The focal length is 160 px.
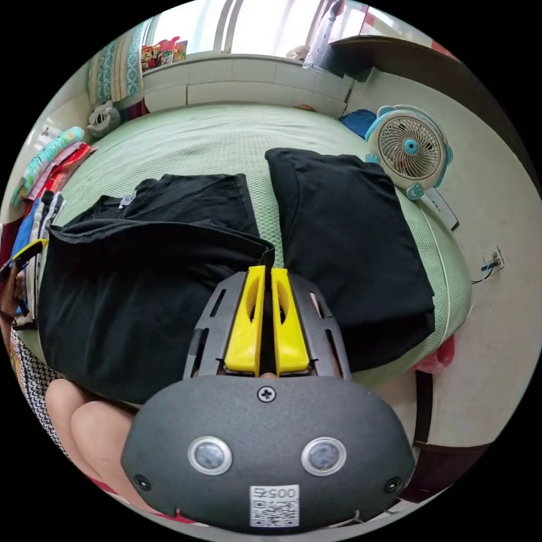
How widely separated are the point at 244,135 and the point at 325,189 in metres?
0.36

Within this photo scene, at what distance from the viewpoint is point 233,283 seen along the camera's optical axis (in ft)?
0.32

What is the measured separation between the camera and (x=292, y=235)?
0.15 meters

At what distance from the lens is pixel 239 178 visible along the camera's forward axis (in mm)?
228

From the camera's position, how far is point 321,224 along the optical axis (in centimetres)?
15.8

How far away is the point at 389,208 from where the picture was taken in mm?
211

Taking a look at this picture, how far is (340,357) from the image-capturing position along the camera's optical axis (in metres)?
0.06

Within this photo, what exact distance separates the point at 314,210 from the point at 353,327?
0.13 m

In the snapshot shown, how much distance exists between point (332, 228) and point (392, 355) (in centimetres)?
15.8

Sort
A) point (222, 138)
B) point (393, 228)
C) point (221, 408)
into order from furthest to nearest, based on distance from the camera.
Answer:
point (222, 138) > point (393, 228) > point (221, 408)

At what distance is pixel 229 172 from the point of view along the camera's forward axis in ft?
0.83

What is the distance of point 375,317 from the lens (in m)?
0.12

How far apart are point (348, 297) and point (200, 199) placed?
0.24m

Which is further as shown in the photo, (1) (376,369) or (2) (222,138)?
(2) (222,138)

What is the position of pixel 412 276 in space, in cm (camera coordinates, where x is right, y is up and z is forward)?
(19.1, -0.4, 16.6)

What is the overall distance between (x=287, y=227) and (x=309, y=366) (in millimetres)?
130

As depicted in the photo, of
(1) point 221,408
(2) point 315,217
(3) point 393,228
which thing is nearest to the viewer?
(1) point 221,408

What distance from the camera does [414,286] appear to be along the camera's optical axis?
0.16 meters

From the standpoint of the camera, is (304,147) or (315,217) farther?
(304,147)

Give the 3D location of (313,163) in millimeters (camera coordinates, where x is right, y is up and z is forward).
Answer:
(61, 167, 201)

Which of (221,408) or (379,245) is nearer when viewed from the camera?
(221,408)

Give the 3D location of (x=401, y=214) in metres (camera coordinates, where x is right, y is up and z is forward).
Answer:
(0.233, 0.108, 0.218)

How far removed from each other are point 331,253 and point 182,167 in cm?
34.0
